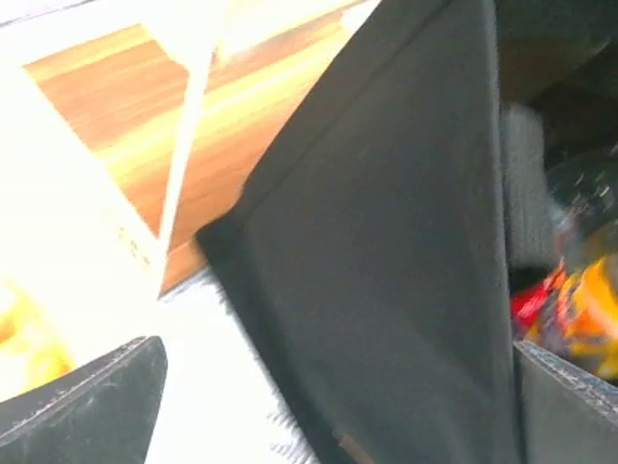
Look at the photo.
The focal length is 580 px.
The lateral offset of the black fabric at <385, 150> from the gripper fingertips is 2 centimeters right.
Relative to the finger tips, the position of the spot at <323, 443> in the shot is lower.
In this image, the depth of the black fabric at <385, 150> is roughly 22 centimeters.
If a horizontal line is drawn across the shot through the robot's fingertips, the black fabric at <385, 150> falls above it.
